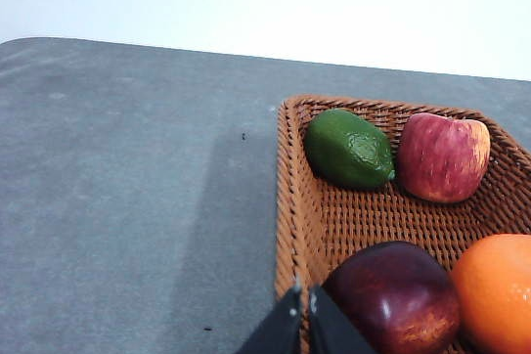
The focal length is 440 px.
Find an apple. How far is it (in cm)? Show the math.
Position in the image: (443, 154)
Endpoints: (397, 152), (487, 165)
Apparent size = sqrt((487 - 397)^2 + (165 - 152)^2) = 91 px
Actual size ≈ 6.8 cm
Depth = focal length * actual size / apparent size = 440 * 6.8 / 91 = 32.9 cm
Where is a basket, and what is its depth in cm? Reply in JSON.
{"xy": [328, 222], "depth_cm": 33.5}
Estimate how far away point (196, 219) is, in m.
0.34
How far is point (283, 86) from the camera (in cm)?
60.8
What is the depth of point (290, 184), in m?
0.27
